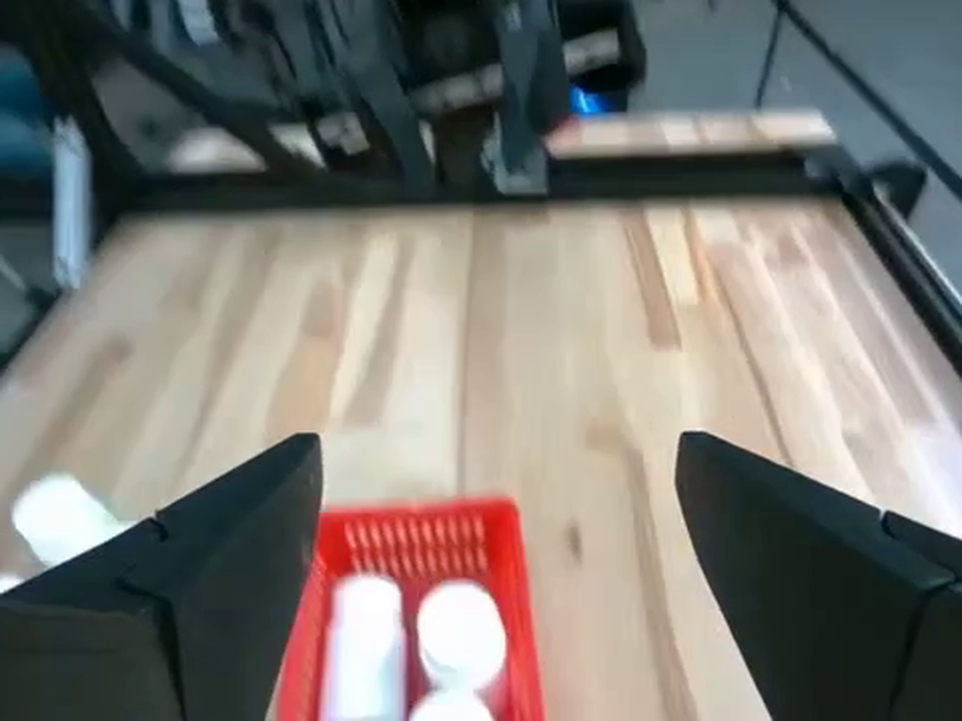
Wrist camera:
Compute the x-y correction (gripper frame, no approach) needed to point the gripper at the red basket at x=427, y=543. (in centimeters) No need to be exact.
left by 3, then down by 17
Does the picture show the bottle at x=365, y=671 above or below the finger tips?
below
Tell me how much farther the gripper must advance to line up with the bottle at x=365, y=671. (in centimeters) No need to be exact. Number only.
14
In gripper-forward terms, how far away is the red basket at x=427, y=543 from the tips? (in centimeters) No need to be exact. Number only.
21
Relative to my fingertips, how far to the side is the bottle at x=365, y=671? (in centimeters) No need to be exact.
left by 5
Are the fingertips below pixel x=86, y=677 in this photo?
no
